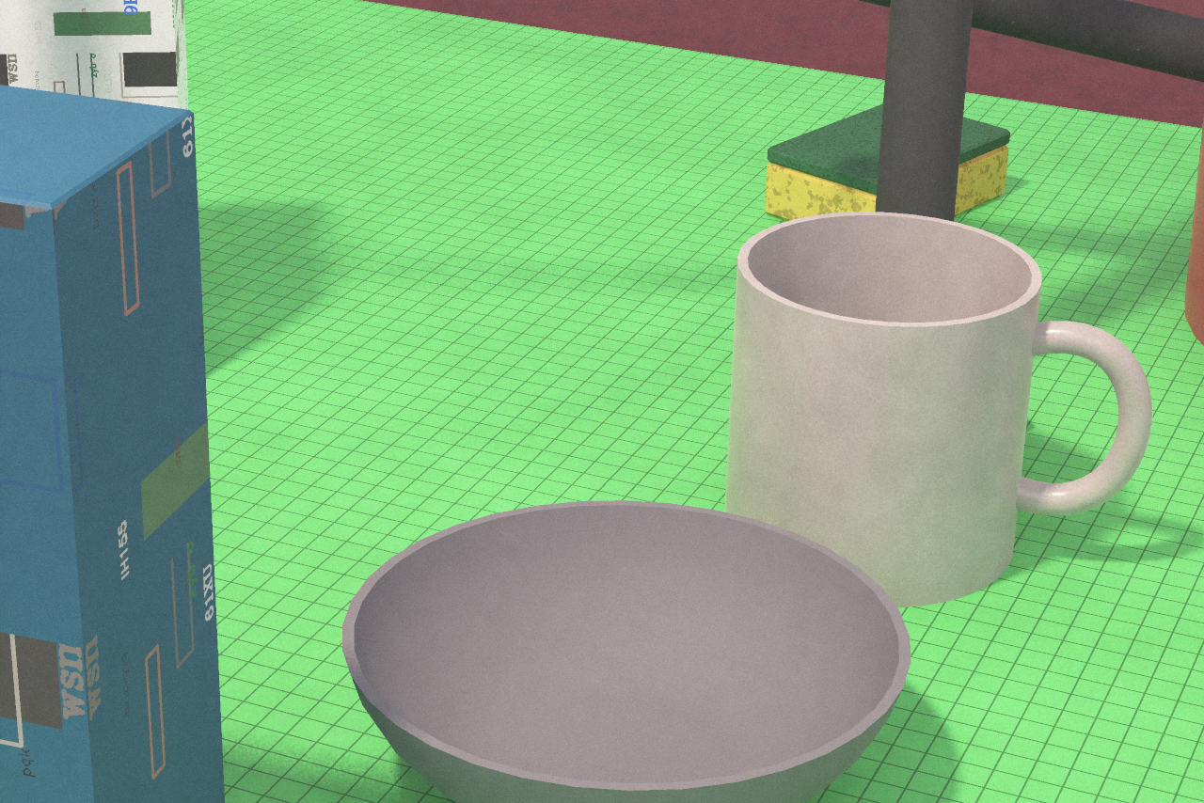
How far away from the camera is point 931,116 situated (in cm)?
84.3

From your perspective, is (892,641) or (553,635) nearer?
(892,641)

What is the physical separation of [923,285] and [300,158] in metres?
0.38

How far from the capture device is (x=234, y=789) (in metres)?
0.67

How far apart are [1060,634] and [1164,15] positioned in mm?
272

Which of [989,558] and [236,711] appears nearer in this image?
[236,711]

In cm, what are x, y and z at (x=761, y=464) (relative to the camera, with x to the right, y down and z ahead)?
(4.7, 1.9, 76.5)

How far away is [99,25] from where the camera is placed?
2.734ft

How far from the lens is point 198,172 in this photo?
1.08m

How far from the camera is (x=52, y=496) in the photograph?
0.51m

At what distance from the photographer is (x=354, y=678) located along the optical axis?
2.098 feet

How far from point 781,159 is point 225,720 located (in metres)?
0.42

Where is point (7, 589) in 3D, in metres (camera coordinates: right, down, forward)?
(-0.122, 0.038, 0.526)

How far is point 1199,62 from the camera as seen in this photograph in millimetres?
917

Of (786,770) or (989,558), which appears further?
(989,558)

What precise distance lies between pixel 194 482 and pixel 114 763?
6.4 cm

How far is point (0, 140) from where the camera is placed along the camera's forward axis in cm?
51.7

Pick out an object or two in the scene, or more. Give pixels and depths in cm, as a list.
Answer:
- mug (904, 399): 73.5 cm
